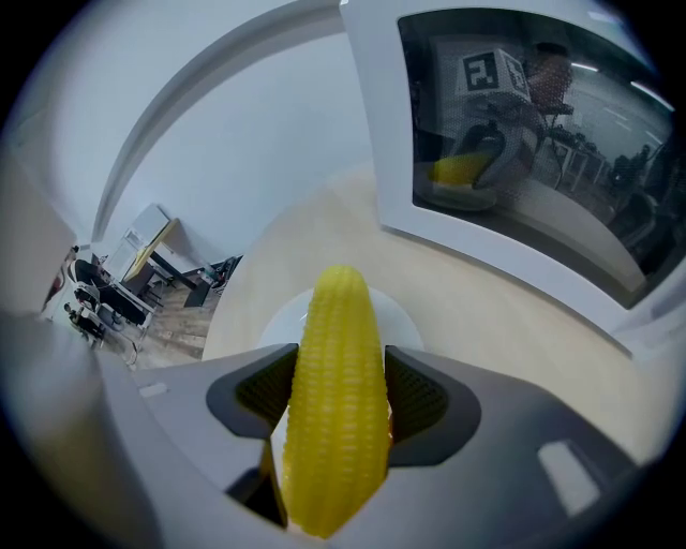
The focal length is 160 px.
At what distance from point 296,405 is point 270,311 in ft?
0.431

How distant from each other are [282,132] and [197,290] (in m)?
1.736

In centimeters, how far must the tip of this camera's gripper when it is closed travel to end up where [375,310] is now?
5.5

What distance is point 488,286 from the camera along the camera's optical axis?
0.137 meters

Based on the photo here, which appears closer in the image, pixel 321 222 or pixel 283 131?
pixel 321 222

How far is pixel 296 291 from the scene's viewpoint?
195 mm

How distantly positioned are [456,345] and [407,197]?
15.2 cm

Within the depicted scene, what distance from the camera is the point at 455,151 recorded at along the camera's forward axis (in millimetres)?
96

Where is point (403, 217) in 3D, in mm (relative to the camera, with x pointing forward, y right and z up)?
(179, 71, 60)

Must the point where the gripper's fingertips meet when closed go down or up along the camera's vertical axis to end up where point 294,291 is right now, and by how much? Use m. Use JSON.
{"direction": "up", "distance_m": 0.024}

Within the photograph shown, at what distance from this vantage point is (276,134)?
0.719 m

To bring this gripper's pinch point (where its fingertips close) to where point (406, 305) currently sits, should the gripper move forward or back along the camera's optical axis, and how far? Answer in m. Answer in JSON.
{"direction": "forward", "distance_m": 0.045}

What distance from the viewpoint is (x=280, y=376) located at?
0.080 metres

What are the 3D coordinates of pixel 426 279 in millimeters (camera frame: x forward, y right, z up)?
(164, 90, -12)

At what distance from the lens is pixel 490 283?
0.455 ft

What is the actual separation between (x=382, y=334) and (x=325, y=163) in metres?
1.017

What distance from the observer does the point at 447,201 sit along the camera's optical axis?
0.130m

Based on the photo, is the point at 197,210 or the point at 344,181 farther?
the point at 197,210

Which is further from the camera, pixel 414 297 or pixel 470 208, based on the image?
pixel 414 297

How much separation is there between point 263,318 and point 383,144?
233mm

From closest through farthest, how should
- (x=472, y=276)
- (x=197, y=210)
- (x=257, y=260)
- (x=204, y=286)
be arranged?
(x=472, y=276)
(x=257, y=260)
(x=197, y=210)
(x=204, y=286)

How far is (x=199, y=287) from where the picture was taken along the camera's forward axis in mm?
1410

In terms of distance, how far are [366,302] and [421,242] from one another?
0.436 ft

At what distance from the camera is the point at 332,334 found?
3.70 inches

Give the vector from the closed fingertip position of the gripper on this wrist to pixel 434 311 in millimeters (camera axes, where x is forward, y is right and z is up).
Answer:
(34, 95, 11)

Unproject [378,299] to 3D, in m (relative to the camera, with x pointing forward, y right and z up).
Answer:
(0.151, 0.034, -0.030)

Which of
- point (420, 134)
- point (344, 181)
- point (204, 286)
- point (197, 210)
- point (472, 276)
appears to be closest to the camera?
point (420, 134)
